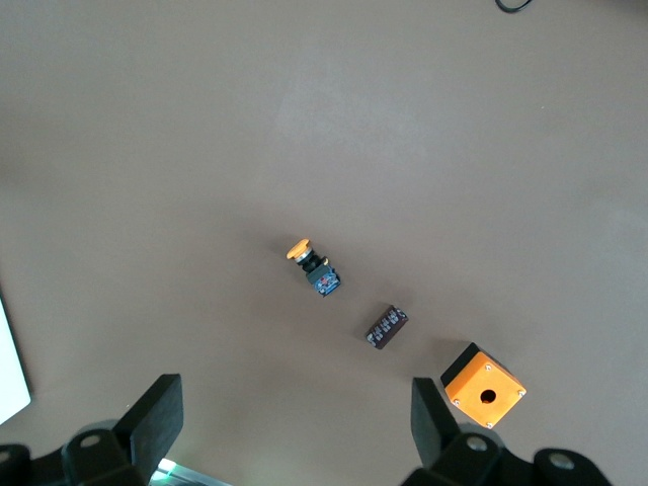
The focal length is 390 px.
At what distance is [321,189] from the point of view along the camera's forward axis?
55.1 centimetres

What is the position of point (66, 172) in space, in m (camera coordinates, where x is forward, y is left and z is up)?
(0.564, 0.378, 0.105)

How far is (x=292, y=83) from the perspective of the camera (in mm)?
528

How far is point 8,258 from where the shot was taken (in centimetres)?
59.2

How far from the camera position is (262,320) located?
0.590 meters

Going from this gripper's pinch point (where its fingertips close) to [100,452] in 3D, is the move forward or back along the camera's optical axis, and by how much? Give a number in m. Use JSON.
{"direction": "back", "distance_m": 0.061}

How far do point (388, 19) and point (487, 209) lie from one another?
11.26 inches

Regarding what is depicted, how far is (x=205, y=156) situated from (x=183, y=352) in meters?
0.302

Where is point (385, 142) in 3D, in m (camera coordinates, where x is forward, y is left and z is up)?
(0.536, -0.080, 0.140)

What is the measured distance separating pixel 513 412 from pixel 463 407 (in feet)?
0.405

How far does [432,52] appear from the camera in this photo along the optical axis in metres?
0.512

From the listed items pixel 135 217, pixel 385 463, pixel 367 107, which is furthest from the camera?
pixel 385 463

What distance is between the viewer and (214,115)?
1.773 feet

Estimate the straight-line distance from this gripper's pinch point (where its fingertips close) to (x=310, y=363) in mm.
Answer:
452

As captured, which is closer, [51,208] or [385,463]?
[51,208]

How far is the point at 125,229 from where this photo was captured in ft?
1.886

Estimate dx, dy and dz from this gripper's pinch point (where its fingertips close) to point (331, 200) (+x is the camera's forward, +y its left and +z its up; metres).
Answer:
(0.390, -0.018, 0.121)

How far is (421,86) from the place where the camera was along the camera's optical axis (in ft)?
1.708

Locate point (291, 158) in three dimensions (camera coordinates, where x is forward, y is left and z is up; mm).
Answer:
(545, 49, 120)

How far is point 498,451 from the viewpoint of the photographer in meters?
0.101

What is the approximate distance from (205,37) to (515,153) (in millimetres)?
448

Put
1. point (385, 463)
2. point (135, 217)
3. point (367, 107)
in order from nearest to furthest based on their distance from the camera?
point (367, 107), point (135, 217), point (385, 463)

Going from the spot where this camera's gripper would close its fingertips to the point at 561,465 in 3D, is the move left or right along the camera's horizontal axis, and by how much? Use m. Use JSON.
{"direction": "right", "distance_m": 0.068}

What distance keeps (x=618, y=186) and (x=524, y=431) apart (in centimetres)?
38.7

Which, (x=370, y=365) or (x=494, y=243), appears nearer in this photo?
(x=494, y=243)

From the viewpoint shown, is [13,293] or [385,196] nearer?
[385,196]

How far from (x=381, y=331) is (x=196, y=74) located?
1.440 ft
